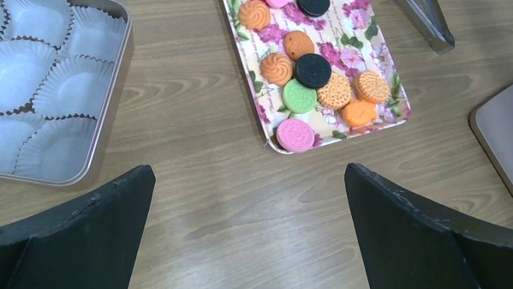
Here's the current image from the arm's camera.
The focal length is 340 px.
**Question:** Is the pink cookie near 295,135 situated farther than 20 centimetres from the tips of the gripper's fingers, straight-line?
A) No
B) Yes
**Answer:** B) Yes

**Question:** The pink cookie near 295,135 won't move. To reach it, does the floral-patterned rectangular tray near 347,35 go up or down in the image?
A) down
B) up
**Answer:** A) down

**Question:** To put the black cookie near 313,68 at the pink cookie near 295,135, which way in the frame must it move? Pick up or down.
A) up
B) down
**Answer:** B) down

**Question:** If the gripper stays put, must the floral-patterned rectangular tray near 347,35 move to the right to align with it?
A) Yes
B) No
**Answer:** B) No

